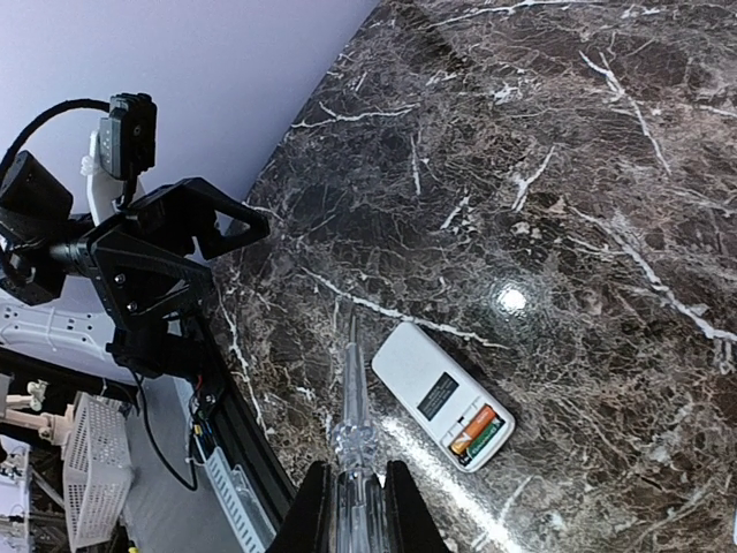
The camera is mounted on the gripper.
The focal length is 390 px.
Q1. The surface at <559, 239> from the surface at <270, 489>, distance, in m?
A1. 0.383 meters

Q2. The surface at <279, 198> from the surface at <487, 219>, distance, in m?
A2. 0.352 meters

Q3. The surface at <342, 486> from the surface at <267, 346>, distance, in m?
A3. 0.414 meters

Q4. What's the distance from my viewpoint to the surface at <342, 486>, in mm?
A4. 78 millimeters

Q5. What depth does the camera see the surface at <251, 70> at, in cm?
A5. 61.7 centimeters

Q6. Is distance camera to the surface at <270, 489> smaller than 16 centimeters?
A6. No

